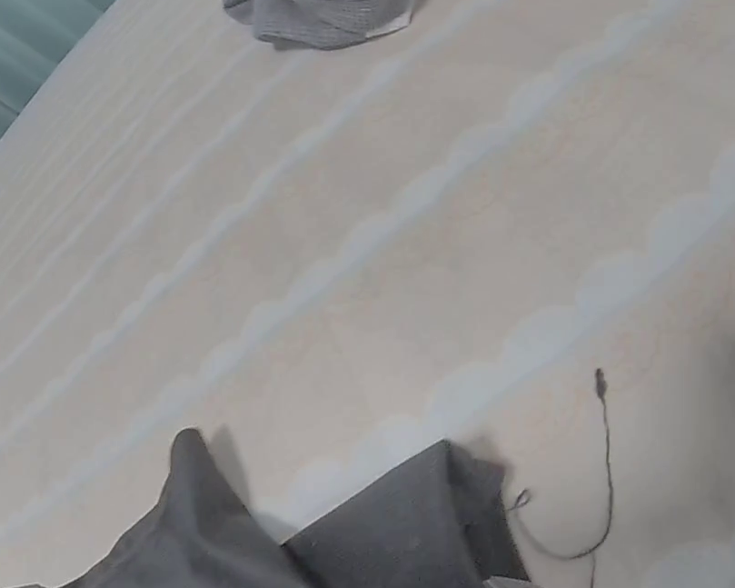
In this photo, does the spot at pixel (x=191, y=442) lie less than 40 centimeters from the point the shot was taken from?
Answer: yes
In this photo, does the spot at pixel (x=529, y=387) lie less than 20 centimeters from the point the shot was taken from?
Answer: yes
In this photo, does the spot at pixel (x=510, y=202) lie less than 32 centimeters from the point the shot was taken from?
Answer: yes
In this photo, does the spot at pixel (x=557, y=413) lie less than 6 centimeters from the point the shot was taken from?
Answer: no
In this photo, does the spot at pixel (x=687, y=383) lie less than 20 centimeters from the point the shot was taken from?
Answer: yes
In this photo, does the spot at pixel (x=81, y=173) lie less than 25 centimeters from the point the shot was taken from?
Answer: no
